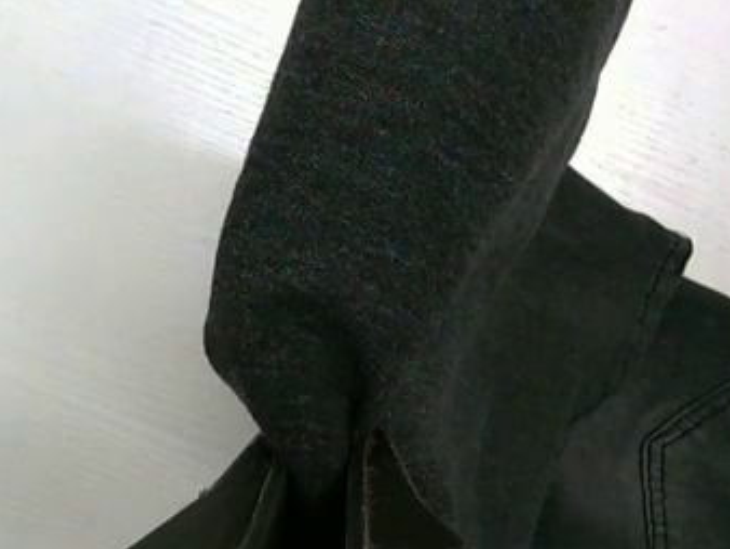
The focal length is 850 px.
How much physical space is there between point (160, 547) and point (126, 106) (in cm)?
33.6

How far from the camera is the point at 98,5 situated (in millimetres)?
394

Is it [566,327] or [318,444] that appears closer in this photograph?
[318,444]

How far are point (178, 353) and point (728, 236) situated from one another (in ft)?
0.904

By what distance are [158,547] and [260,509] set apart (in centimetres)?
1.6

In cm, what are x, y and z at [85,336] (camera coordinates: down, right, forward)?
(2.9, -13.2, 39.6)

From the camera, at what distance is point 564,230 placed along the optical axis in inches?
15.75

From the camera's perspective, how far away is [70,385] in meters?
0.397

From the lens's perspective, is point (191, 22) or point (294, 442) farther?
point (191, 22)

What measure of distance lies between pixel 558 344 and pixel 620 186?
8.6 cm

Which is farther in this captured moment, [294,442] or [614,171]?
[614,171]

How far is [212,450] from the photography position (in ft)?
1.322

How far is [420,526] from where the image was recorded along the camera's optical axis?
95mm

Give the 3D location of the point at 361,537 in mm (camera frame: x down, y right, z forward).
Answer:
(29, 0, 93)

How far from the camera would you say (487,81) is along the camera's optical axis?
0.467 feet

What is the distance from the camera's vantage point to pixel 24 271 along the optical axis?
1.291ft

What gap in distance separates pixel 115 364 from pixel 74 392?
24 mm

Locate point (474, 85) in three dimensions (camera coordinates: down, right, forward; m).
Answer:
(-0.030, 0.018, 0.142)

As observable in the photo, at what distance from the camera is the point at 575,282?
398mm

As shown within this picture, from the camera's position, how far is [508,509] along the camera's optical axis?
37.9 cm

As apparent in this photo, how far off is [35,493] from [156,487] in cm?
5.8
